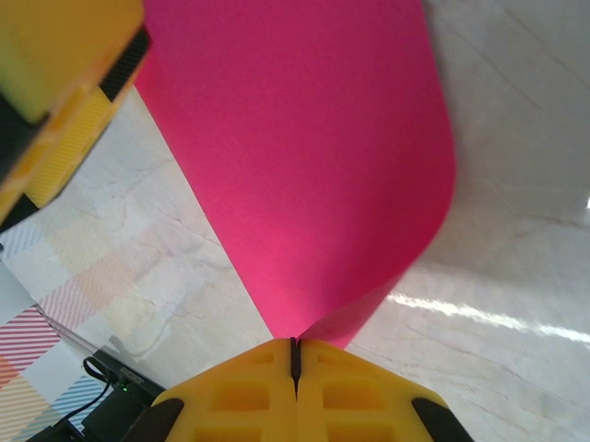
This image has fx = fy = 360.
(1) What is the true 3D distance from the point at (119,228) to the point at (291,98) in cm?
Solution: 15.3
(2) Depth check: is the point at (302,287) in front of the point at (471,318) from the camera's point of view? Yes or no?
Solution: No
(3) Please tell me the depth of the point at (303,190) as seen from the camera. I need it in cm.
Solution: 10.2
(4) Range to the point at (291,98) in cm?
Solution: 8.8
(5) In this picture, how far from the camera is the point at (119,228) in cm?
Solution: 20.3
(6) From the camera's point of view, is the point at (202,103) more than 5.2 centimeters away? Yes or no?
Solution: Yes
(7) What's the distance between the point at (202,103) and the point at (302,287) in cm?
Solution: 6.9
